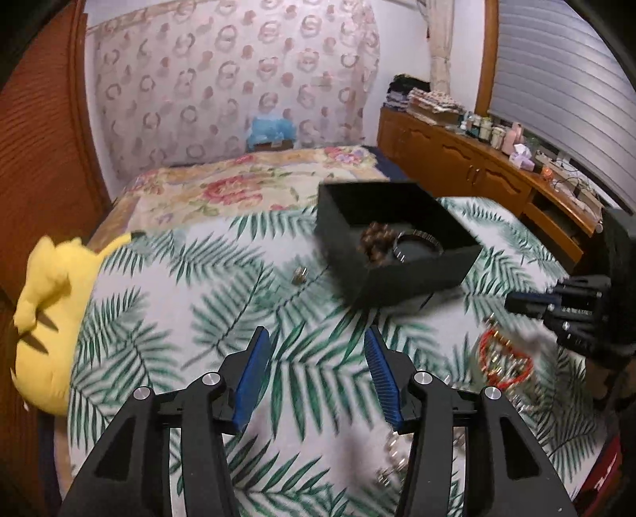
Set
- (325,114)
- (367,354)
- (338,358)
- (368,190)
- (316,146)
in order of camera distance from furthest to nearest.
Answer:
(316,146), (325,114), (368,190), (338,358), (367,354)

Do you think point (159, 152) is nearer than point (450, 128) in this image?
No

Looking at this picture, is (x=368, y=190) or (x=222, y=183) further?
(x=222, y=183)

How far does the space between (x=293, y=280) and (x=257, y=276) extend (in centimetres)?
3.4

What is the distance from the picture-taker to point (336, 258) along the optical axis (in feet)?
0.756

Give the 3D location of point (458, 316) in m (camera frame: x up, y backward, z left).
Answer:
(-0.044, -0.205, -0.135)

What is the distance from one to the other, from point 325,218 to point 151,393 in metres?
0.213

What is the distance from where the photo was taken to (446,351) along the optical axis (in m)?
0.180

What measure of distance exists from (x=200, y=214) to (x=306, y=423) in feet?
2.827

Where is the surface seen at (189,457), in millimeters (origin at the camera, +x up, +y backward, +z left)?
(-47, -42, 32)

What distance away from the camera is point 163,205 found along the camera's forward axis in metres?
0.861

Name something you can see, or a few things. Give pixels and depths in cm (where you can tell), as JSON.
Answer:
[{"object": "brown bead bracelet", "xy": [376, 242]}, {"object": "floral bed", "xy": [247, 186], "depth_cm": 97.7}, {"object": "yellow plush toy", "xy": [52, 318]}, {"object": "black open box", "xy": [417, 282], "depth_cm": 19.7}, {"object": "metal bangle", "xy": [417, 245]}]

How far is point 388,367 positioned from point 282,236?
211 millimetres

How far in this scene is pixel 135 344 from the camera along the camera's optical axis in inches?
6.45

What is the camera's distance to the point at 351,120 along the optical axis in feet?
5.941

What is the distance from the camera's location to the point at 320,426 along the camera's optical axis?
5.45 inches

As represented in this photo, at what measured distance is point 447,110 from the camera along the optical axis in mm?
1235

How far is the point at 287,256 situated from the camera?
250 mm
